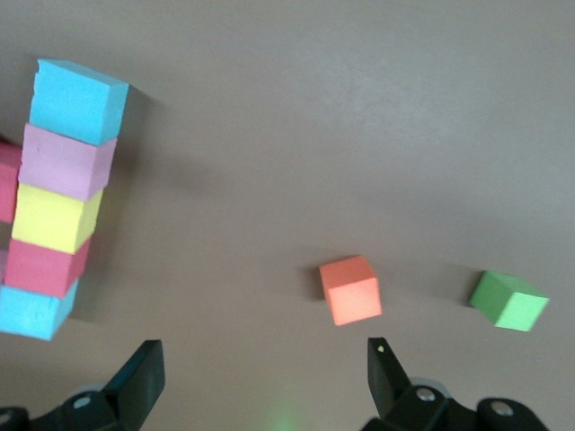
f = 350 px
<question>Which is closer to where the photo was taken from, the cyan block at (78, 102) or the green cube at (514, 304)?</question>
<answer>That would be the cyan block.</answer>
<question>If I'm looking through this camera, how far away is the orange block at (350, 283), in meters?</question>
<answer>The camera is 0.433 meters from the orange block at (350, 283).</answer>
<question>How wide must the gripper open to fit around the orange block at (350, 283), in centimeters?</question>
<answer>About 6.8 centimeters, judging by the image.</answer>
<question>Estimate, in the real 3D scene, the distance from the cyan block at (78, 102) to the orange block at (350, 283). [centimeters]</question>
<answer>About 34.9 centimeters apart.</answer>
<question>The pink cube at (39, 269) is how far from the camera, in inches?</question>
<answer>14.6 inches, roughly.</answer>
